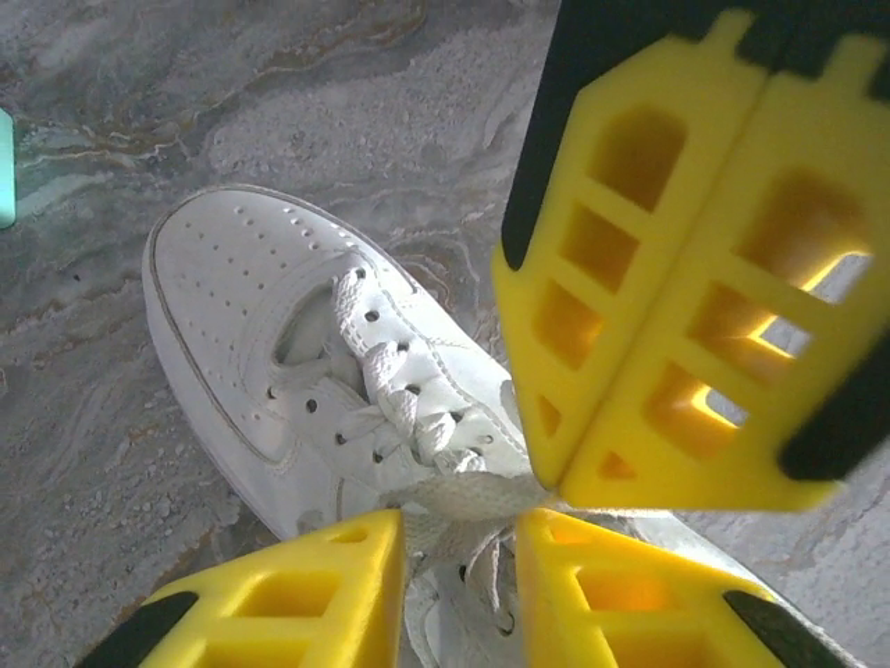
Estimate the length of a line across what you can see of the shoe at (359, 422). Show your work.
Actual size ≈ 9.0 cm
Endpoints: (262, 520), (457, 325)
Apparent size = √((457 − 262)² + (520 − 325)²) = 276 px
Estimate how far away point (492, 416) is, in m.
0.14
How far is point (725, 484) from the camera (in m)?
0.06
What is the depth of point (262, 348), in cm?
15.8
